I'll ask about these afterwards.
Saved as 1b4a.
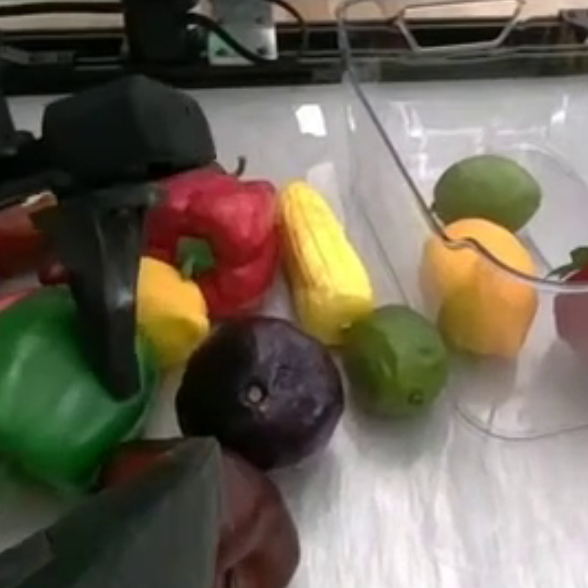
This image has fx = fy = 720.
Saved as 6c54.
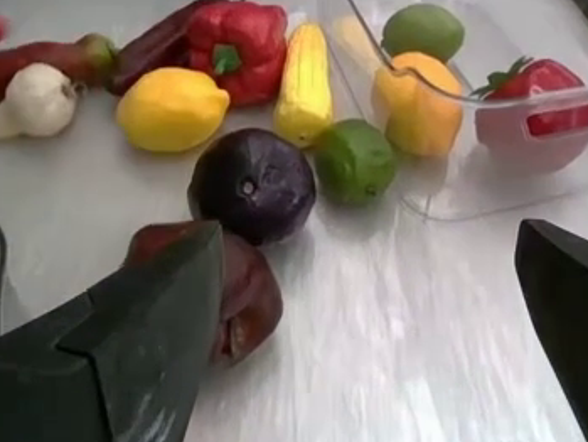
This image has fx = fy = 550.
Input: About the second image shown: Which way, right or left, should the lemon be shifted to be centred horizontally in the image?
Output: right
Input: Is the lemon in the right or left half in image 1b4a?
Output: right
